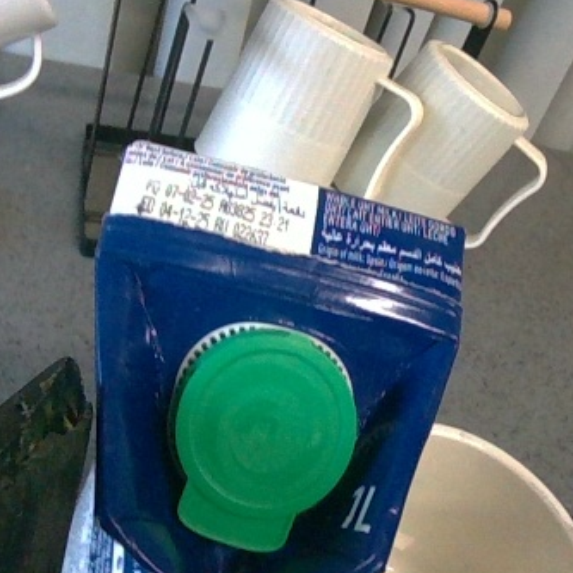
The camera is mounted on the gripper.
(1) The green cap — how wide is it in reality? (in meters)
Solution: roughly 0.023 m
